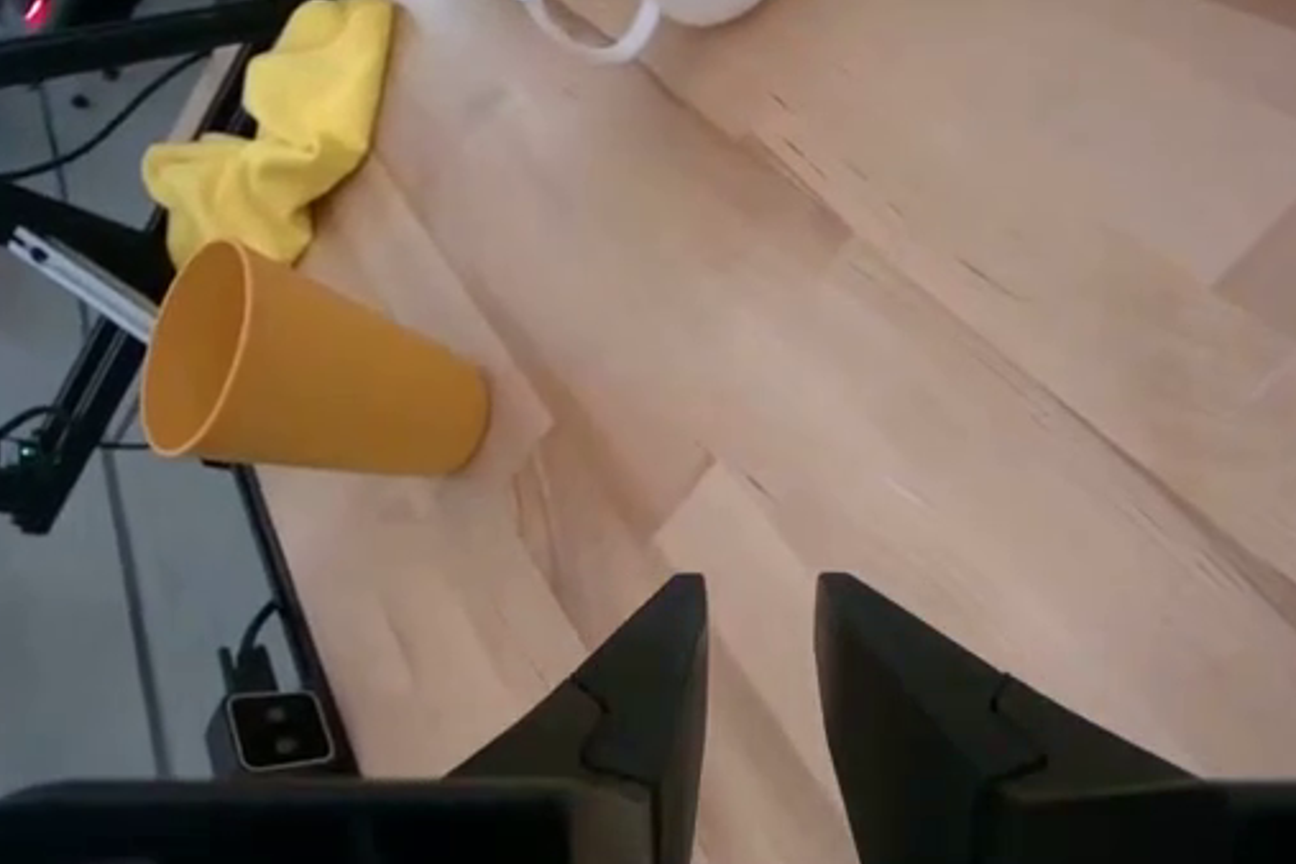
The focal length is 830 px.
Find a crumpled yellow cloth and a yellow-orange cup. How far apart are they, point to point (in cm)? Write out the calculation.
Crumpled yellow cloth: pixel (290, 113), depth ≈ 52.7 cm
Yellow-orange cup: pixel (302, 377), depth ≈ 30.8 cm
Difference in the image plane ≈ 22.3 cm
Depth difference = 52.7 - 30.8 = 21.9 cm
Straight-line distance = sqrt(difference in the image plane^2 + depth difference^2) = sqrt(22.3^2 + 21.9^2) = 31.3 cm
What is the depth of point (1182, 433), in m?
0.220
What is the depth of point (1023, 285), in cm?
25.3
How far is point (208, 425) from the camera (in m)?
0.291
